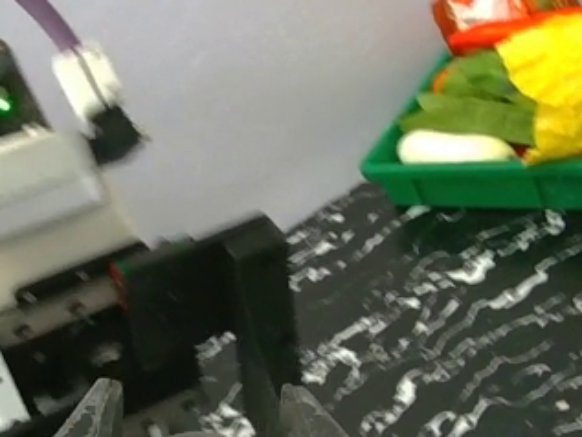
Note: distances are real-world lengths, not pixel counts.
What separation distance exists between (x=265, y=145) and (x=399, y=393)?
0.375 meters

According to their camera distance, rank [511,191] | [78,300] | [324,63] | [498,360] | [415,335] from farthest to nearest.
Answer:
[324,63] → [511,191] → [415,335] → [498,360] → [78,300]

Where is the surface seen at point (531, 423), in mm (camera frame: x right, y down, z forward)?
(171, 146, 516)

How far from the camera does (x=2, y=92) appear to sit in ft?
0.859

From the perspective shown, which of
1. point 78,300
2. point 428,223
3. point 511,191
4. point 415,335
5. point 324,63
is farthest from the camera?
point 324,63

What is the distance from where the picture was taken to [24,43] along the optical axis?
73.8cm

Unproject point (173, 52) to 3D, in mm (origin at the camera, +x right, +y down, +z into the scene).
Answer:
(-127, -177, 790)

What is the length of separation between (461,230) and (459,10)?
24.7cm

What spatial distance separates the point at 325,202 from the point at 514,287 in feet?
0.968

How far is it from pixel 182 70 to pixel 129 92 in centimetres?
6.3

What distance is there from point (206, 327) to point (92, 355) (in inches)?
1.77

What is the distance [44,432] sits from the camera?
25.2 cm

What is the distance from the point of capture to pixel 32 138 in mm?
202

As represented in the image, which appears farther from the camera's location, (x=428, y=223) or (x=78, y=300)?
(x=428, y=223)

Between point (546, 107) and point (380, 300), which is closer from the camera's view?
point (546, 107)

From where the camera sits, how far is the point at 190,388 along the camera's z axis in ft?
1.004

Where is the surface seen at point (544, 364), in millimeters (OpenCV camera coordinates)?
(190, 111, 552)

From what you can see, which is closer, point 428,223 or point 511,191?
point 511,191

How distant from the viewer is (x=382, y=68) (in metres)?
0.870

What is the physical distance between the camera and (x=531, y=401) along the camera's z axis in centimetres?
53.0

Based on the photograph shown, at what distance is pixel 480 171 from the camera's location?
67.9cm

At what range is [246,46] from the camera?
812 millimetres

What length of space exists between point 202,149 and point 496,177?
332 mm
